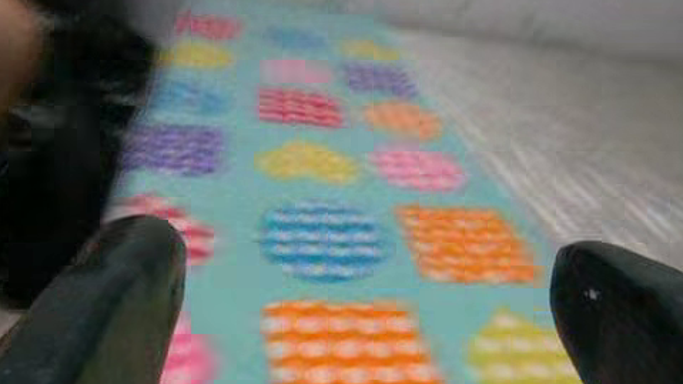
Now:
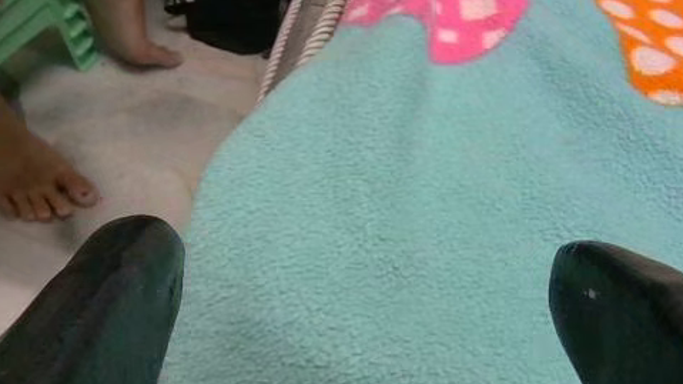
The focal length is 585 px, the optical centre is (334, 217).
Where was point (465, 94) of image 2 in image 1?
out of view
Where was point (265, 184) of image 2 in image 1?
out of view
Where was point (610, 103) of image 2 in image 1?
out of view
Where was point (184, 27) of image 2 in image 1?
out of view
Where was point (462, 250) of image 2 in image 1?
out of view
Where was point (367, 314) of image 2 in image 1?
out of view
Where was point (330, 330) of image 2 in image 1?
out of view
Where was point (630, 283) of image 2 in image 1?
on the gripper
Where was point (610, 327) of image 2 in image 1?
on the gripper
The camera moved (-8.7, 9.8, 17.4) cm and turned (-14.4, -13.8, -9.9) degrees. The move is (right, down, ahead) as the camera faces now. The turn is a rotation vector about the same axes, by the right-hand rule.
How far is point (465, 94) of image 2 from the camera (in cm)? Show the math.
Match in image 1: out of view, so can't triangulate
Estimated depth ≈ 24.2 cm
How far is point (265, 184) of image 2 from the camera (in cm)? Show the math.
Match in image 1: out of view, so can't triangulate
Estimated depth ≈ 18.8 cm
